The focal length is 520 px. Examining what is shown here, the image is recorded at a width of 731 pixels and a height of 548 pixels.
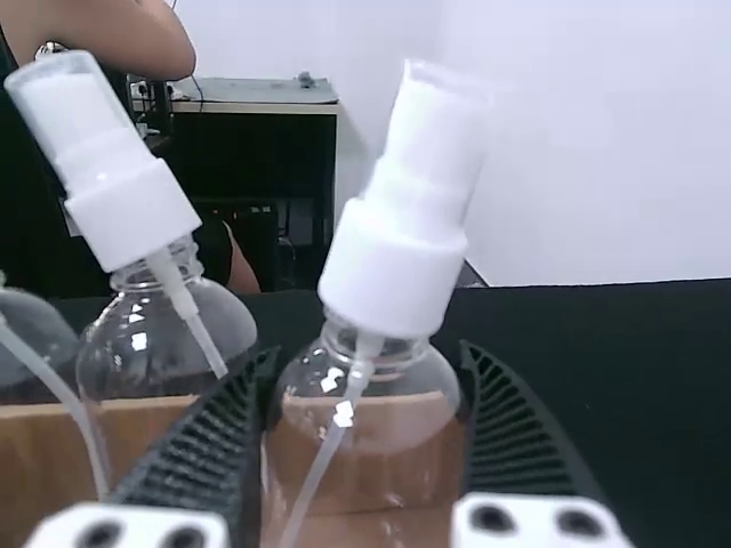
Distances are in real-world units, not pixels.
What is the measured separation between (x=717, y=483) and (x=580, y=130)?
0.683 m

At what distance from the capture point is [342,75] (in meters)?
1.616

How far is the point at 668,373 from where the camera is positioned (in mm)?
263

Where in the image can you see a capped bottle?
(366,434)

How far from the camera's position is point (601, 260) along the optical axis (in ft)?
2.562

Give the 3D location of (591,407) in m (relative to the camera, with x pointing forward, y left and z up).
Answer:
(0.243, -0.108, -0.064)

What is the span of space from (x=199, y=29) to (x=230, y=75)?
15.9 cm

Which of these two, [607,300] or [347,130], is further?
[347,130]

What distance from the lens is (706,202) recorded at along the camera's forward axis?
0.601m

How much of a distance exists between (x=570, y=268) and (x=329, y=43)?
1.134 metres

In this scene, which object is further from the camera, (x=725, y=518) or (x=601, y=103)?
(x=601, y=103)

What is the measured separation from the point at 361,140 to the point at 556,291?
1.366m

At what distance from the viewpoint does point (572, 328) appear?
0.295 metres

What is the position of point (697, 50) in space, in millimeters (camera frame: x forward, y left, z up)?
(584, -381, 247)

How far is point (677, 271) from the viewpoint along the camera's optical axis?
65.0 centimetres

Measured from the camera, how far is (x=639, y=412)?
0.239 m

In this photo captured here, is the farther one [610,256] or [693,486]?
[610,256]

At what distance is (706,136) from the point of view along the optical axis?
1.931 feet
